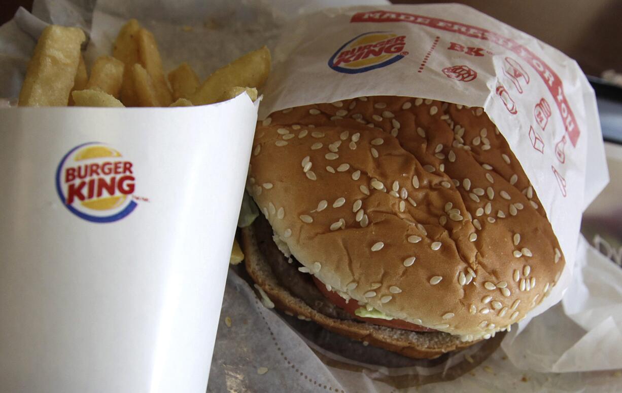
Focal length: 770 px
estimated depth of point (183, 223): 22 cm
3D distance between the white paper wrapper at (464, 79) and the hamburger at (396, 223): 6 cm
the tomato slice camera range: 27 cm
